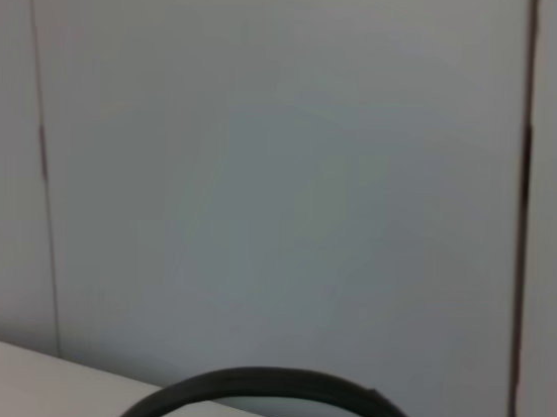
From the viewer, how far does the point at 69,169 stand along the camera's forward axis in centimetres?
52.2

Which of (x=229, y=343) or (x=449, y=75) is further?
(x=229, y=343)

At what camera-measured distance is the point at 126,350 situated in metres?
0.531

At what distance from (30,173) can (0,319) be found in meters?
0.154

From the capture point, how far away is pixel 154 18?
0.455m

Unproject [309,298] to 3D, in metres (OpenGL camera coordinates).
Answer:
(0.023, -0.065, -0.439)

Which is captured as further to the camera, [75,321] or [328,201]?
[75,321]

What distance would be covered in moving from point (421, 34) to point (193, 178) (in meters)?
0.198

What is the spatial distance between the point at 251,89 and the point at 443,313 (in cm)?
20.0

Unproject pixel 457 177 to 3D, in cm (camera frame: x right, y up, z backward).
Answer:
(11.0, 1.9, -37.3)

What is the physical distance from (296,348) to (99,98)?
0.249 meters

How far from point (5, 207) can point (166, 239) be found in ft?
0.569

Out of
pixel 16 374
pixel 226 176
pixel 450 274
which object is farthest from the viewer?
pixel 16 374

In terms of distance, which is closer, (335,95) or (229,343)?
(335,95)

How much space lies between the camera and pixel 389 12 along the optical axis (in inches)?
14.71

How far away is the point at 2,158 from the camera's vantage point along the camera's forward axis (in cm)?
55.3

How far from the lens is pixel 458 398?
1.314ft

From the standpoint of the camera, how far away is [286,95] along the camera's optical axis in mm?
417

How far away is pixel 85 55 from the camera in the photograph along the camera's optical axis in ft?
1.608

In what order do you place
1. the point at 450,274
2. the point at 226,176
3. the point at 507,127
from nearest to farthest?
the point at 507,127 < the point at 450,274 < the point at 226,176

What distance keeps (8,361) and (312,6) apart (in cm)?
38.6

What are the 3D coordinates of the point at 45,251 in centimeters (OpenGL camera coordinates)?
(-20.4, -3.8, -55.2)

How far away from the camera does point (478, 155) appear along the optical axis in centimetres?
36.5
